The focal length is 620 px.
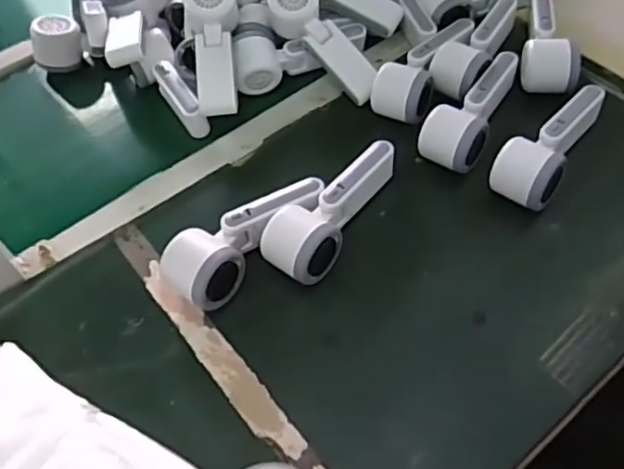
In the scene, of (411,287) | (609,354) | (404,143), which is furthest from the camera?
(404,143)

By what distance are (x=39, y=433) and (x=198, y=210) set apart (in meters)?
0.255

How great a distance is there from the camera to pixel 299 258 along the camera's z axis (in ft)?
1.769

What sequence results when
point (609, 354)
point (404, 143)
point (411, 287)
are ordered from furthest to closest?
point (404, 143), point (411, 287), point (609, 354)

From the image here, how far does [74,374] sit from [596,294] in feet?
1.466

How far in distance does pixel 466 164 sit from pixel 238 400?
308 millimetres

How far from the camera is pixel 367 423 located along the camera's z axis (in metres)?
0.506

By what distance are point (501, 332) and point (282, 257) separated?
19.9 cm

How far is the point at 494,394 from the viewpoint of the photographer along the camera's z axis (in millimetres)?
506

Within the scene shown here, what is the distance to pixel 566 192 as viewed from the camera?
0.595m

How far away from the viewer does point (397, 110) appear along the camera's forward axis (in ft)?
2.129

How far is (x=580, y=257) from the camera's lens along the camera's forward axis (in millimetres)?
566

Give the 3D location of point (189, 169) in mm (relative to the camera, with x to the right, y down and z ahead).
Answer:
(-132, -71, 677)

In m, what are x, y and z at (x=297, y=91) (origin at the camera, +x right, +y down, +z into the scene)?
(-0.017, -0.171, 0.734)

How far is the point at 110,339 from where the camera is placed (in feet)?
1.827

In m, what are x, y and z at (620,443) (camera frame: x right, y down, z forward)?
(0.603, 0.406, 1.216)

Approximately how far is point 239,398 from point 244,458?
0.156ft

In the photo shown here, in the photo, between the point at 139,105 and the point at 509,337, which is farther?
the point at 139,105

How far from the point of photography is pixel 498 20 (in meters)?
0.702

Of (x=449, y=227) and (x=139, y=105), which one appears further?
(x=139, y=105)

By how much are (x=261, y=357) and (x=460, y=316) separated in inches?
6.92

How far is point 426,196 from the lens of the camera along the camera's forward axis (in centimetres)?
62.6

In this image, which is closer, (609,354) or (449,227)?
(609,354)
